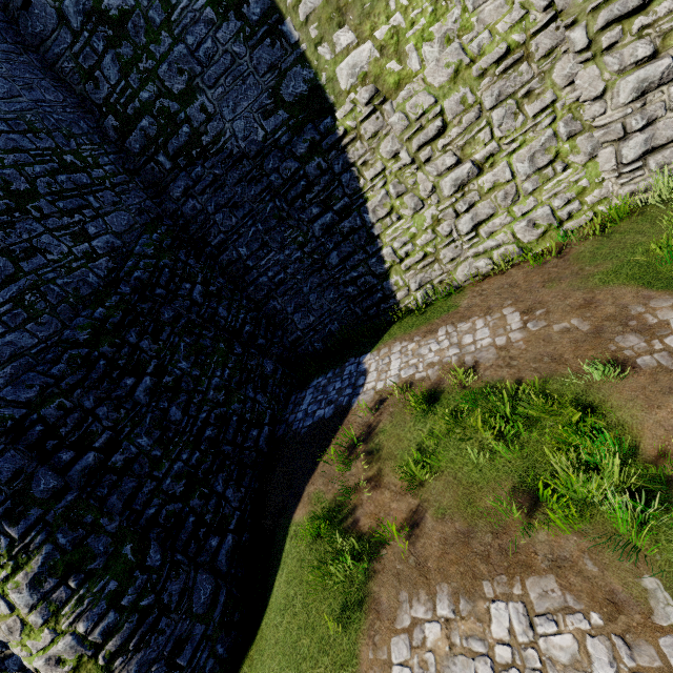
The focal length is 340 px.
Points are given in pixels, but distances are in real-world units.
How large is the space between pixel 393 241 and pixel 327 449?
19.5 ft

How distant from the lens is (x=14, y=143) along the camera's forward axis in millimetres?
7578

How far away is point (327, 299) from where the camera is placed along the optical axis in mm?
10641

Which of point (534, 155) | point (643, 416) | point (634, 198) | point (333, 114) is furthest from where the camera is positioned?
point (333, 114)

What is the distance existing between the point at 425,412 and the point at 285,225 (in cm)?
684

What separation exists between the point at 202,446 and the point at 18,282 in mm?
4858

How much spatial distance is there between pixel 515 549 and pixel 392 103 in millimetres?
9427

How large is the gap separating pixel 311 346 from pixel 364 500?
5.89 meters

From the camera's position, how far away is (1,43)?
8.29 m

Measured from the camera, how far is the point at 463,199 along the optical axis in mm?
8594

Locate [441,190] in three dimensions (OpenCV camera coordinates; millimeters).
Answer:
(2704, -3763, 8695)

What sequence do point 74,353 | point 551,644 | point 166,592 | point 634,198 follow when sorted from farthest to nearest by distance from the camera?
point 634,198 > point 74,353 > point 166,592 > point 551,644

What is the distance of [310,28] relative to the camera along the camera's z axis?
787 cm

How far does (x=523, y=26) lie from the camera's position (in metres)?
7.07

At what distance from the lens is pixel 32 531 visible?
471cm

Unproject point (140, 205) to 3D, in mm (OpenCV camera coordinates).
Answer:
(-5778, -3857, 9914)

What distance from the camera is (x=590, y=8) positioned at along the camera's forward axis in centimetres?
660

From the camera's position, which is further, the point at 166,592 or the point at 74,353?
the point at 74,353

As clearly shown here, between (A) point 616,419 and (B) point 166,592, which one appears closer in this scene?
(A) point 616,419

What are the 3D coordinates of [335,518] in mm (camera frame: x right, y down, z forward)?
(-9, 3253, 6000)

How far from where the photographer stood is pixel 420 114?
8078 millimetres

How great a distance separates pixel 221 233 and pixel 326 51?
5484mm

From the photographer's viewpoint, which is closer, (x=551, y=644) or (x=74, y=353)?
(x=551, y=644)
